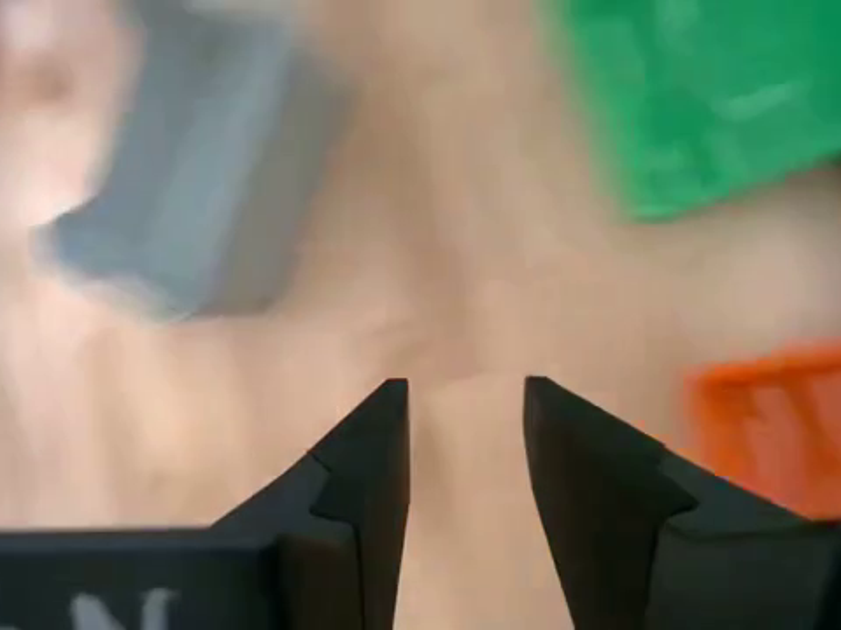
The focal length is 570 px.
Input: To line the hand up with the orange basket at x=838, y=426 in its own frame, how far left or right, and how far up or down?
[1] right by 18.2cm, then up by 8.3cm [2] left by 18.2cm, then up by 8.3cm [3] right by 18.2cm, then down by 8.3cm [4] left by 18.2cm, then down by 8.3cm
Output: 3
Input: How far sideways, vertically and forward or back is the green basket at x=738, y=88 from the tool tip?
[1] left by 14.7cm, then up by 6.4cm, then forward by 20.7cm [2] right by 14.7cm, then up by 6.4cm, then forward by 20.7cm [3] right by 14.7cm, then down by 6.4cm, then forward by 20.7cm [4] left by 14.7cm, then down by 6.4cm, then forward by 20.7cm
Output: 2
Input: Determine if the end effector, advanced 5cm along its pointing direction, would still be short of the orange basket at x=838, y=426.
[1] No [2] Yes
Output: 2
